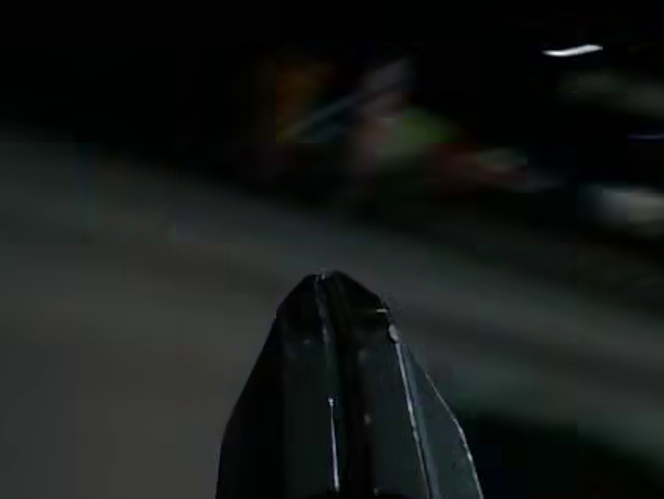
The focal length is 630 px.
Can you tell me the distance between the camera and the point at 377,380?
7.9 centimetres

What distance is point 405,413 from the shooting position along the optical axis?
77 millimetres

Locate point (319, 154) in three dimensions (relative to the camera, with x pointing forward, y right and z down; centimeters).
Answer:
(83.9, -1.7, -12.8)

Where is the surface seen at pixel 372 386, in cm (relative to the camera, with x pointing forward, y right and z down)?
(7.8, 0.5, 1.7)

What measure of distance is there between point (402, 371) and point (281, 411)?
0.055 feet

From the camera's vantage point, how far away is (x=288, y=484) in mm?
68

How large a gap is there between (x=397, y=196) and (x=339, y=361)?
784 mm

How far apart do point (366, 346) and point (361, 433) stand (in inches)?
0.51

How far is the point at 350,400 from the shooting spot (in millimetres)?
77

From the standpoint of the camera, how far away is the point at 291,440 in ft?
0.235

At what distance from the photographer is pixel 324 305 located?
9.1cm

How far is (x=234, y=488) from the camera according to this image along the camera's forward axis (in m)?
0.073

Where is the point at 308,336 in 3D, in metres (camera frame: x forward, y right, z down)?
(0.084, -0.003, 0.011)

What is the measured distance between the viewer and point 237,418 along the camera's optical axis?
82 millimetres

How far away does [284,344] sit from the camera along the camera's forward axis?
0.083 metres
